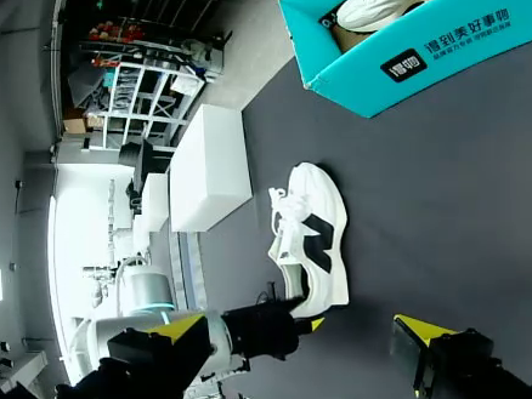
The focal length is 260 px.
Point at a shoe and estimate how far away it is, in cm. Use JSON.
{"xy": [311, 214], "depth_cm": 44.3}
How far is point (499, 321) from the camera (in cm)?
25.8
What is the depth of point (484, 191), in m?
0.283
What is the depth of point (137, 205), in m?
3.194
